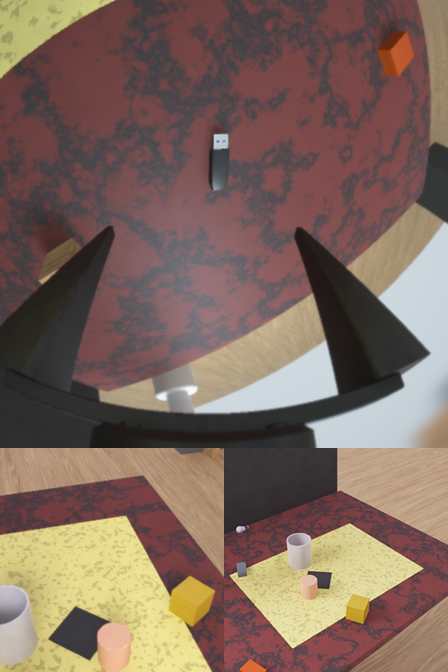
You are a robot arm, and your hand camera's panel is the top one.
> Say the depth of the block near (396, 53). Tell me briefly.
0.168 m from the camera.
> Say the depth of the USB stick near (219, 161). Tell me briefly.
0.178 m or so.
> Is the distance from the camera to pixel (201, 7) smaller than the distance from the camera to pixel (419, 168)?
Yes.
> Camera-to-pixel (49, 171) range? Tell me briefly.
About 0.138 m.
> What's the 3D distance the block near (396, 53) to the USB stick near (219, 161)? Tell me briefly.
About 0.245 m, straight-line.
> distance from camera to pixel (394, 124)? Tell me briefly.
It's 0.249 m away.
